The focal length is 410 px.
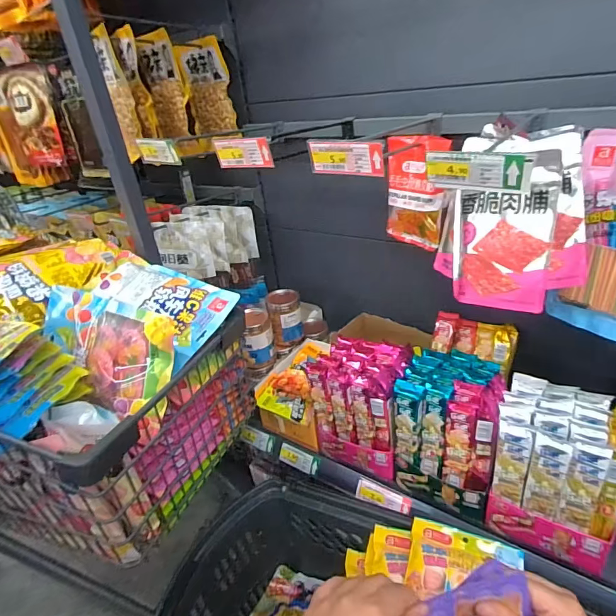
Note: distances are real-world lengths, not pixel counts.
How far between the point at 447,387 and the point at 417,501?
0.22 m

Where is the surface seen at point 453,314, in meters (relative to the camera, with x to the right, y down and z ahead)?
(0.311, 0.013, 0.865)

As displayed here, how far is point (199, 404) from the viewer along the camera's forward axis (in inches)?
25.96

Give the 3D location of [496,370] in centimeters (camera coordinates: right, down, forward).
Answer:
(30.8, 10.1, 66.4)

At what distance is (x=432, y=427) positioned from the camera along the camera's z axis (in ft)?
2.17

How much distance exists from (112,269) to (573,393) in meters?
0.79

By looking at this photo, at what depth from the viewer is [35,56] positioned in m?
0.83

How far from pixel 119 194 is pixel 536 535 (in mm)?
868

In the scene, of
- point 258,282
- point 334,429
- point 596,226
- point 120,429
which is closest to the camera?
point 120,429

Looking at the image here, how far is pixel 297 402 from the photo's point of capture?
2.767ft

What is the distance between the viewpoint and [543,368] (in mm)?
798

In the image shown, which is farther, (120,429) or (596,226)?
(596,226)

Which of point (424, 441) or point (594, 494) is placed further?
point (424, 441)

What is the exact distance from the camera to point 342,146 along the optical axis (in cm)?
46.7

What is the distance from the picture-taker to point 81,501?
0.53 metres

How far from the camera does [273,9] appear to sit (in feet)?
2.64

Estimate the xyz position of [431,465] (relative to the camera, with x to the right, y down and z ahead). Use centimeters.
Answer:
(20.7, 26.2, 68.4)

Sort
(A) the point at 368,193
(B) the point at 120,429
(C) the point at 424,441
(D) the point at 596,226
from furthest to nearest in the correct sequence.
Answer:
(A) the point at 368,193
(C) the point at 424,441
(D) the point at 596,226
(B) the point at 120,429

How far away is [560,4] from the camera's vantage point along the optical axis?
2.072ft

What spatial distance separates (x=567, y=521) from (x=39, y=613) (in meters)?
1.28

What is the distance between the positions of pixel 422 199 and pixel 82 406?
61.7 cm

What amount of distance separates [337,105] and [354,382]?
60.2 centimetres
